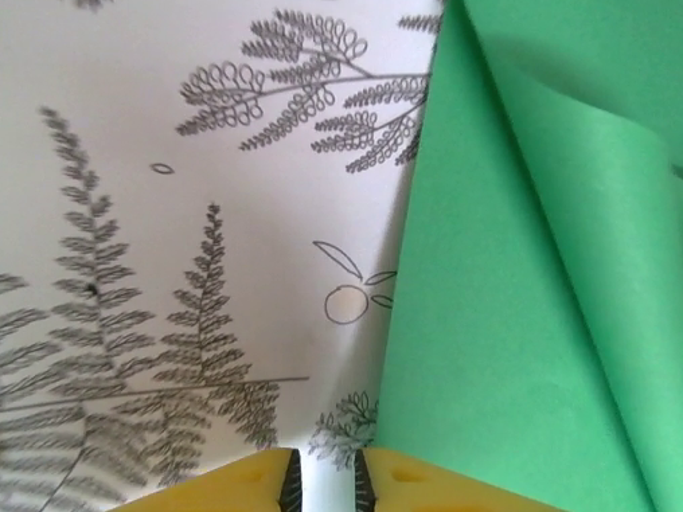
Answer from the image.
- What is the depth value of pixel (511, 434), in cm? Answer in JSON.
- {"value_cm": 11.7}
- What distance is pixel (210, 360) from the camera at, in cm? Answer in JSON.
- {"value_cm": 9.4}
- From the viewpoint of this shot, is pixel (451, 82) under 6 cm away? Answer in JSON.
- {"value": false}
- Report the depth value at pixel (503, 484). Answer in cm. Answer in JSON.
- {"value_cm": 11.9}
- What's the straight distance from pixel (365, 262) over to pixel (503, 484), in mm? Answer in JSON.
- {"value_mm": 64}
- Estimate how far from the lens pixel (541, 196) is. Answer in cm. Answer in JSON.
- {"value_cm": 10.1}
